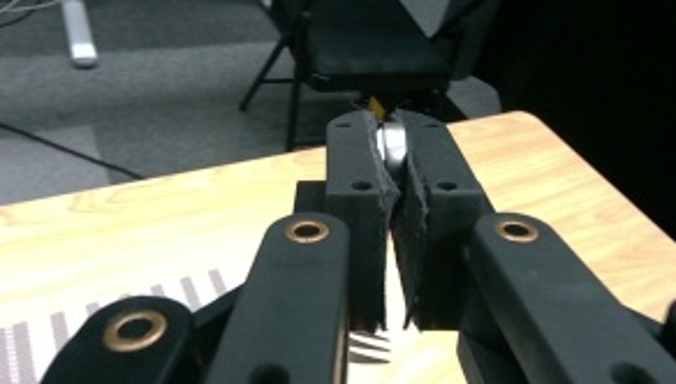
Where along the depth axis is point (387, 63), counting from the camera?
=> approx. 118 centimeters
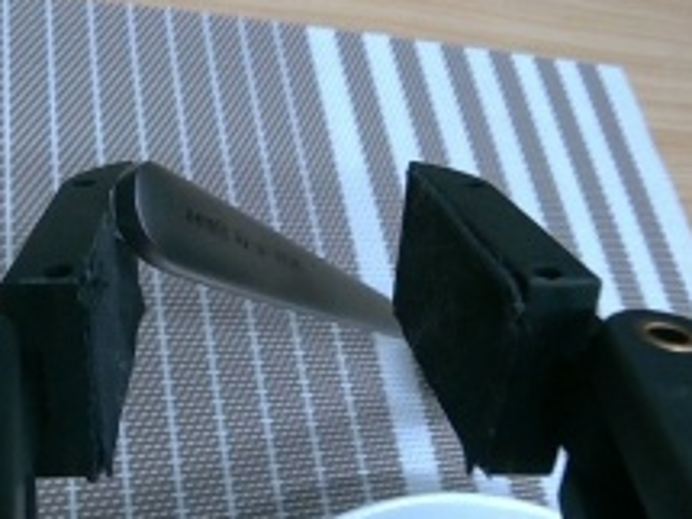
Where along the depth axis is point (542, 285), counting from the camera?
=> approx. 8 centimeters
